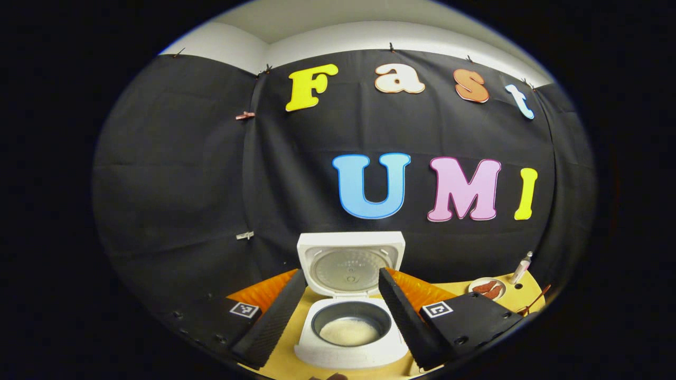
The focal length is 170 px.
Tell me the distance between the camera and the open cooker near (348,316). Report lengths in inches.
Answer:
15.4
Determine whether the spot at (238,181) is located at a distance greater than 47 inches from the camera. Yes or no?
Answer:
No.
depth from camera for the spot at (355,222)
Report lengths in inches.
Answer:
29.5
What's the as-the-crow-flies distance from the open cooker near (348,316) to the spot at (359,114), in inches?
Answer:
34.6
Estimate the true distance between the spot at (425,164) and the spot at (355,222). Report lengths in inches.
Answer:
16.5
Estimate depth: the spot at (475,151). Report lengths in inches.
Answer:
20.7
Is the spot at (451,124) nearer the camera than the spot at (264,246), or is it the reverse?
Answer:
spot at (451,124)
